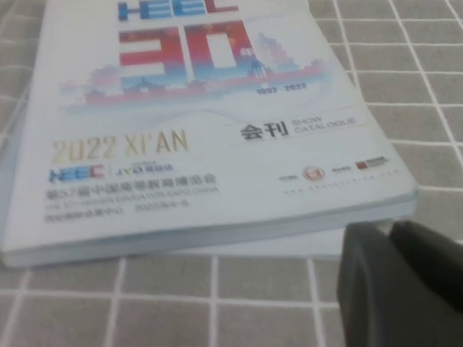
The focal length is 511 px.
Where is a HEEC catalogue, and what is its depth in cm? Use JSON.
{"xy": [200, 104], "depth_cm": 33.0}
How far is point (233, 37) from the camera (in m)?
0.38
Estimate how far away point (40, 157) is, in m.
0.30
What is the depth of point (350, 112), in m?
0.31
